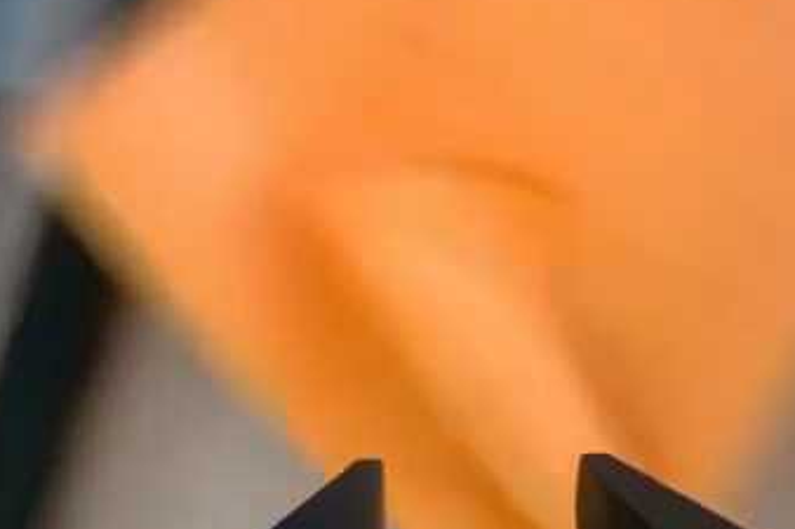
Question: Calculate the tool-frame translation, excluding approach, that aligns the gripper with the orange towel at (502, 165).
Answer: right 1.0 centimetres, up 3.8 centimetres

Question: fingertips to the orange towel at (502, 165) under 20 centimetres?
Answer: yes

